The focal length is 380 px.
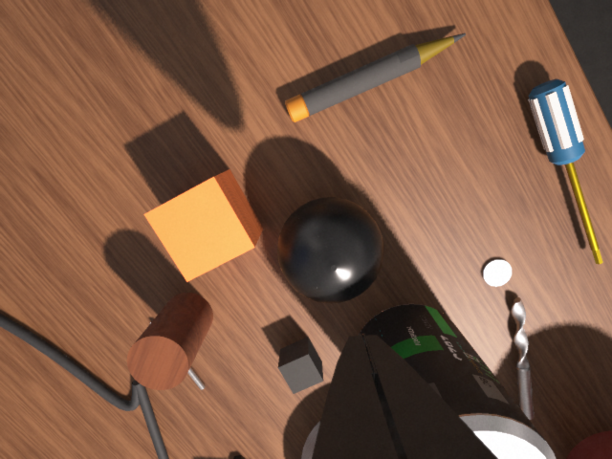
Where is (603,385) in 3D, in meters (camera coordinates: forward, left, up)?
(0.270, -0.211, -0.111)

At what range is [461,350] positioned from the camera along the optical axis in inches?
7.86

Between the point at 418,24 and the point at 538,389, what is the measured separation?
0.257 m

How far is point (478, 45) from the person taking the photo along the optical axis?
0.216 meters

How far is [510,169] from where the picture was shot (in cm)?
23.3

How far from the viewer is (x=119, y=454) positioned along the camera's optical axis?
0.284 metres

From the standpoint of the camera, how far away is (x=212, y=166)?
0.762 ft

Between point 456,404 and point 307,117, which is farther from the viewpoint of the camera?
point 307,117

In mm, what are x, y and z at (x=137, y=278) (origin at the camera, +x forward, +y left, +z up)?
(250, 111, -32)

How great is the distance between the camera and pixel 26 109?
224 mm

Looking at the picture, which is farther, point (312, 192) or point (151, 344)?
point (312, 192)

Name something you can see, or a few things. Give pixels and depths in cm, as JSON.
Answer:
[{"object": "cylinder", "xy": [170, 342], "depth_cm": 19.9}, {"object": "coin", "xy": [496, 272], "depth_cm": 24.7}, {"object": "ball", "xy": [330, 250], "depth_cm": 18.4}, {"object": "marker", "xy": [365, 77], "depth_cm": 20.8}, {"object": "can", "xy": [459, 378], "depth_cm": 17.4}, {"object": "screwdriver", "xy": [562, 141], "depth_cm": 21.1}]

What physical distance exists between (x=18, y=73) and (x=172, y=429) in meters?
0.253

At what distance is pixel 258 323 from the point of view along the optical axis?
0.846 ft

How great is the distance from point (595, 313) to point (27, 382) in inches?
15.56

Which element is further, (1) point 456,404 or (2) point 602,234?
(2) point 602,234

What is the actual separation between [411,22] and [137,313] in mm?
247

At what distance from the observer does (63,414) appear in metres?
0.275
